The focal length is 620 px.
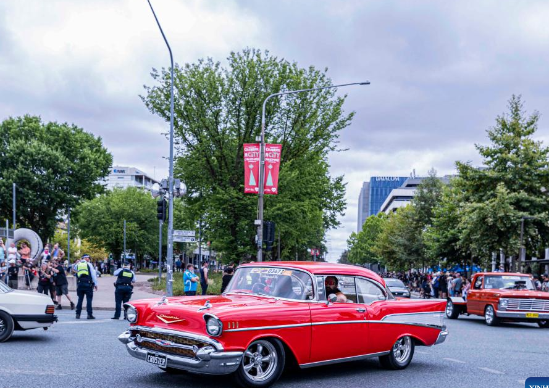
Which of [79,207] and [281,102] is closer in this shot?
[281,102]

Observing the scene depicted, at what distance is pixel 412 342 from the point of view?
9.63 m

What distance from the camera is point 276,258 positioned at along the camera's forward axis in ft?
172

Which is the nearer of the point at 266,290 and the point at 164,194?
the point at 266,290

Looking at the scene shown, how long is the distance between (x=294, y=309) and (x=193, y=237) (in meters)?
15.6

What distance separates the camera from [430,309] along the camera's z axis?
9.84 m

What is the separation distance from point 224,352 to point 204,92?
2585 cm

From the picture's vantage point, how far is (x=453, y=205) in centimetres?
3829

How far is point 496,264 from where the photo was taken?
51.4 meters

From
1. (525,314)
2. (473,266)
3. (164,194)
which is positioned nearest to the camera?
(525,314)

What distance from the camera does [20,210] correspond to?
46.7 metres

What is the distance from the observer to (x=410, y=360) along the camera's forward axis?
32.2 ft

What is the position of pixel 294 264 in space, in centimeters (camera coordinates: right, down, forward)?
(28, 99, 866)

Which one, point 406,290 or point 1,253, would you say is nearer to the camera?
point 1,253

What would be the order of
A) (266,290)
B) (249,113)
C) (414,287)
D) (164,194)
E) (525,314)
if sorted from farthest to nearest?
(414,287)
(249,113)
(164,194)
(525,314)
(266,290)

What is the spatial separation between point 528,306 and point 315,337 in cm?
1294

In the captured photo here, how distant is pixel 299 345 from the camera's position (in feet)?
25.5

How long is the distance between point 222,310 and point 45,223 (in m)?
46.1

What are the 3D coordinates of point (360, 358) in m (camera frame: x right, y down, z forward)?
(1.22, 2.32, 8.72)

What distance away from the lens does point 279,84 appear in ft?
105

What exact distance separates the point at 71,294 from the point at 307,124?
14.4 m

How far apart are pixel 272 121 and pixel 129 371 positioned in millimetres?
24732

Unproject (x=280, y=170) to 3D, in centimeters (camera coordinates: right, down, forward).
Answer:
(31, -118, 3116)
